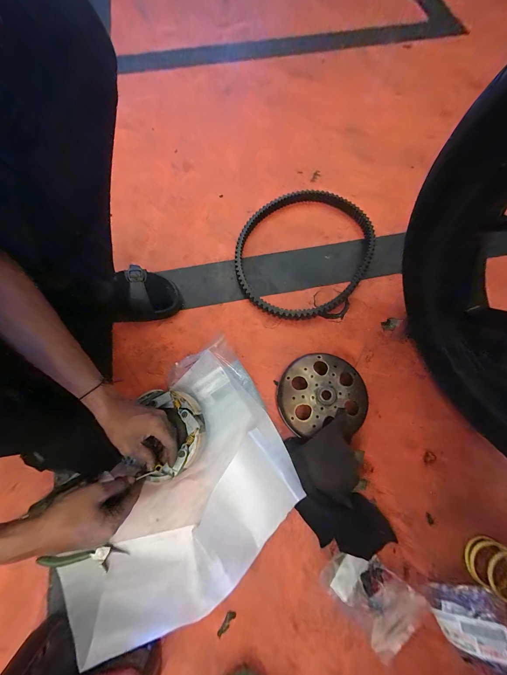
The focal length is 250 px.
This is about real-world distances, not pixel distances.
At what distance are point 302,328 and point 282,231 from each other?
24.3 cm

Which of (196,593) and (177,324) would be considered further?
(177,324)

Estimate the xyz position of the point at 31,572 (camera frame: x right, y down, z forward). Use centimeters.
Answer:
(-37.1, 39.2, 41.4)

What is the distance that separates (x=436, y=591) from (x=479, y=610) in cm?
4.8

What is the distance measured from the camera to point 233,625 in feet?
1.191

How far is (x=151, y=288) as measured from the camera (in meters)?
0.501

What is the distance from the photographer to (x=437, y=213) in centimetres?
39.6

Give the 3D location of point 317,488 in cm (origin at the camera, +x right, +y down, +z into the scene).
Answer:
(10.1, 23.9, 39.1)

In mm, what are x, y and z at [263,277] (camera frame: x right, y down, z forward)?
(21, -130, 540)

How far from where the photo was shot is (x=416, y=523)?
40.3 cm

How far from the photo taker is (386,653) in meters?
0.350

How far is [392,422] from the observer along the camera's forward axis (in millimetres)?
447

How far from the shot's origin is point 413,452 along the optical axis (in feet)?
1.417

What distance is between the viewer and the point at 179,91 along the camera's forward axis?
811 millimetres

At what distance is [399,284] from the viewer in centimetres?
52.8

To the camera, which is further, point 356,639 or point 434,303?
point 434,303

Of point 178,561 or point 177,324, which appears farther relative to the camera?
point 177,324

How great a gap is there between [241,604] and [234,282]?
540 millimetres

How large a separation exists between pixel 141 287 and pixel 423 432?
23.22 inches

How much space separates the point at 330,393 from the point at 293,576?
283 mm

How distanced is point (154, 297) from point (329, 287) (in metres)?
0.364
